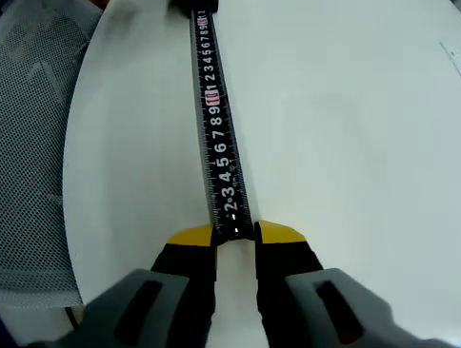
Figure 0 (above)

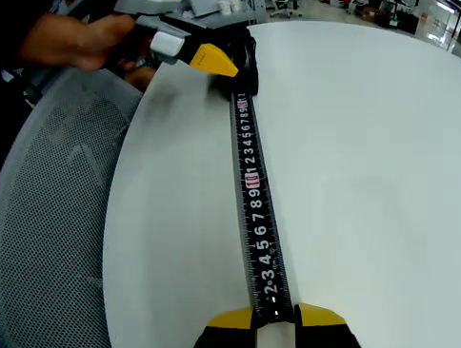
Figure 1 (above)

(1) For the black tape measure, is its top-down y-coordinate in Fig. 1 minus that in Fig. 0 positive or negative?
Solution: positive
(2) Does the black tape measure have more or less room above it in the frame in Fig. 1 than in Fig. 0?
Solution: more
